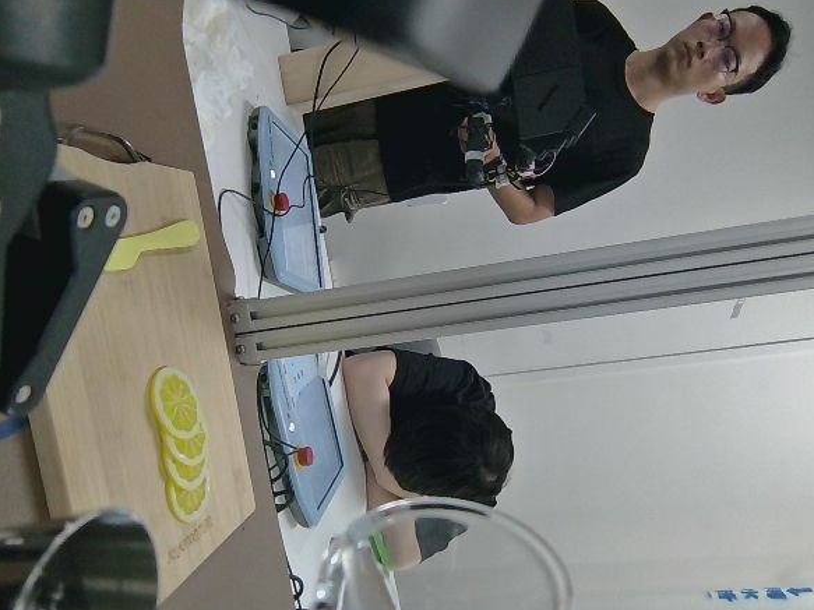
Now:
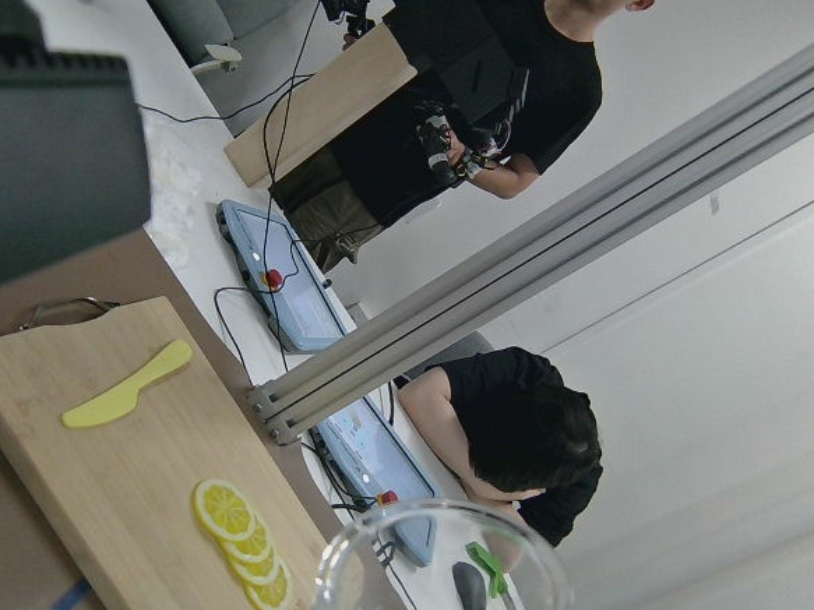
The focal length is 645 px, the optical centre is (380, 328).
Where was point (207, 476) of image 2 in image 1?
[171, 364]
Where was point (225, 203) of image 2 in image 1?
[263, 109]
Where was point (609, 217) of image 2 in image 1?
[642, 281]
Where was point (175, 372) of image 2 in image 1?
[177, 250]
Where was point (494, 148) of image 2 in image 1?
[531, 172]
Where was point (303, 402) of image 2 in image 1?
[279, 332]
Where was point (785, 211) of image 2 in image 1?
[743, 343]
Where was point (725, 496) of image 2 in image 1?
[581, 570]
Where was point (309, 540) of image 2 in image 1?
[235, 465]
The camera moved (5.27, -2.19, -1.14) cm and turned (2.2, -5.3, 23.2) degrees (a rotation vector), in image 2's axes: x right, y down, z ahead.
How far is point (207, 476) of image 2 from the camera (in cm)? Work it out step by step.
Match in image 1: (171, 364)
Lens distortion: small
Without the rotation = (171, 364) rotated by (-2.2, 5.3, -23.2) degrees = (268, 453)
Parallax in x = 268 - 207 = 61 px
Pixels from centre = 268 - 380 = -112 px
Depth = (focal length * move right - pixels from centre * move ahead) / parallax = (645 * 5.27 - (-112) * (-1.14)) / 61 = (3399.15 - 127.68) / 61 = 3271.47 / 61 = 53.6 cm
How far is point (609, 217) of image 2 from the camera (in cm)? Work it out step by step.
Match in image 1: (642, 281)
Lens distortion: small
Without the rotation = (642, 281) rotated by (-2.2, 5.3, -23.2) degrees = (674, 189)
Parallax in x = 674 - 609 = 65 px
Pixels from centre = 674 - 380 = 294 px
Depth = (focal length * move right - pixels from centre * move ahead) / parallax = (645 * 5.27 - 294 * (-1.14)) / 65 = (3399.15 - (-335.16)) / 65 = 3734.31 / 65 = 57.5 cm
